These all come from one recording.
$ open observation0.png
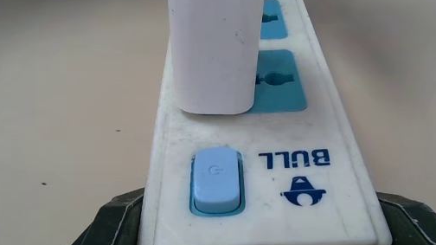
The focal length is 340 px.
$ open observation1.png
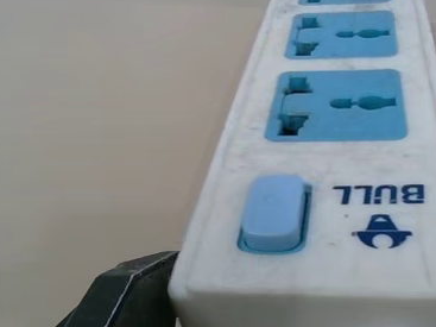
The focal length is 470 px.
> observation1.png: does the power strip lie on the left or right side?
right
